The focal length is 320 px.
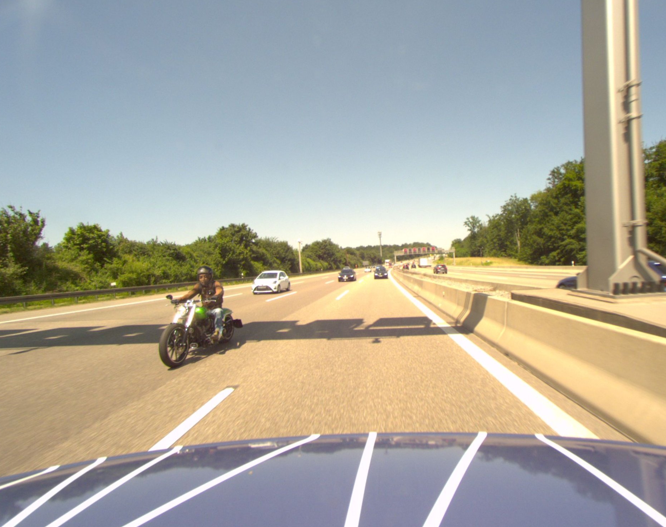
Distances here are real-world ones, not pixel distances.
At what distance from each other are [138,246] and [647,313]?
41433mm

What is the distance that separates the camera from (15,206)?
2399 cm

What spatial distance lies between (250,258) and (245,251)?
151 centimetres

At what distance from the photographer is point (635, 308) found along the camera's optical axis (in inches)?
138

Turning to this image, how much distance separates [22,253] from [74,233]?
682cm

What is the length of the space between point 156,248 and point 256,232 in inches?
1098

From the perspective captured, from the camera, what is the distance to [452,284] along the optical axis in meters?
16.0

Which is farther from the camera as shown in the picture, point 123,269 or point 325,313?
point 123,269

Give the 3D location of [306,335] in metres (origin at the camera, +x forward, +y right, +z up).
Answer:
(8.25, -0.58, -1.82)

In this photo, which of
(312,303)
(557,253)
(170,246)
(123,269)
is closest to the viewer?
(312,303)

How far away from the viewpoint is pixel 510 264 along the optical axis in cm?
5569

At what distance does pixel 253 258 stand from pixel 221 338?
200 ft

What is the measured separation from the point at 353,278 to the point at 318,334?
2784 cm

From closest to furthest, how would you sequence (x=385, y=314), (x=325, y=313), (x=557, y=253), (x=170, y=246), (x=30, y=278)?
(x=385, y=314), (x=325, y=313), (x=30, y=278), (x=170, y=246), (x=557, y=253)

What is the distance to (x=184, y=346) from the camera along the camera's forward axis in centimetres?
586

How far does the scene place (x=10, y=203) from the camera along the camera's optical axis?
2393 centimetres

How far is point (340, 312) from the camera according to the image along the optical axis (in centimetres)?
1204

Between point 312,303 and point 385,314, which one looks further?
point 312,303

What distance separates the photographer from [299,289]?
83.8 feet

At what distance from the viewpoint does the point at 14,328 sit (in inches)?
487

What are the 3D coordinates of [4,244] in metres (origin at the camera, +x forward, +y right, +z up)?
(24.53, -21.33, 1.19)

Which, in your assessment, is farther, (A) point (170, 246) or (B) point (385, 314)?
(A) point (170, 246)

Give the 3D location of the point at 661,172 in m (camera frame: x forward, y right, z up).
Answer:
(57.78, 66.73, 18.49)
